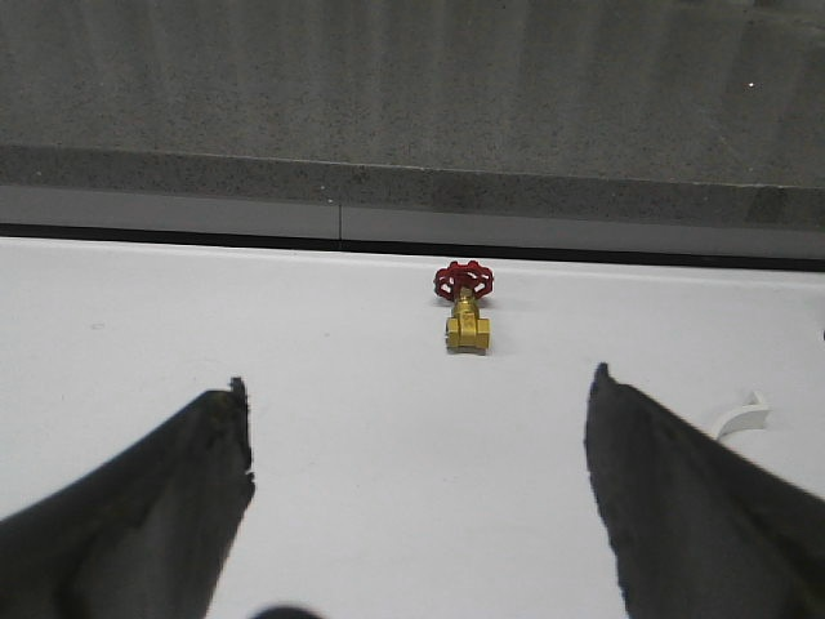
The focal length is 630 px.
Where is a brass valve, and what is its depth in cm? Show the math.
Location: (462, 284)
Edges: (463, 265), (463, 347)
Size in the image = 347 − 265 = 82 px
Physical size ≈ 7.2 cm
Distance = focal length × physical size / size in the image = 630 × 7.2 / 82 = 55.3 cm
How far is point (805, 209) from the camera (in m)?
0.582
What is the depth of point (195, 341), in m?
0.508
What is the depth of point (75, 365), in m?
0.480
